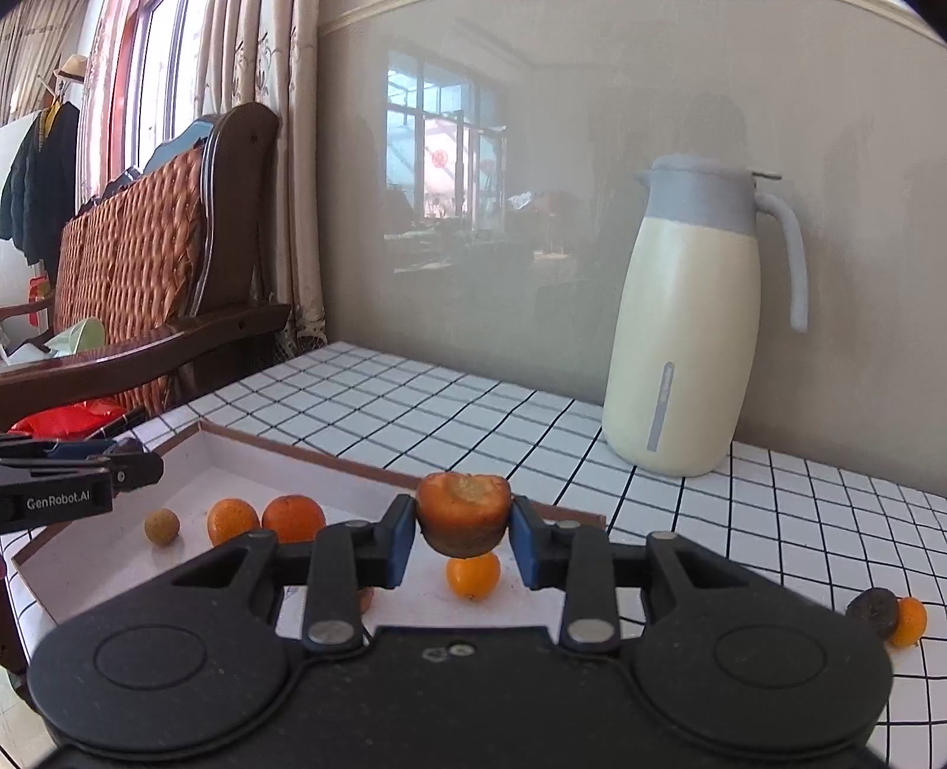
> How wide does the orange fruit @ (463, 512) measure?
1.0 inches
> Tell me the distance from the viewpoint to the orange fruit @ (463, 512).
4.5 inches
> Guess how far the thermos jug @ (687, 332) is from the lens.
12.3 inches
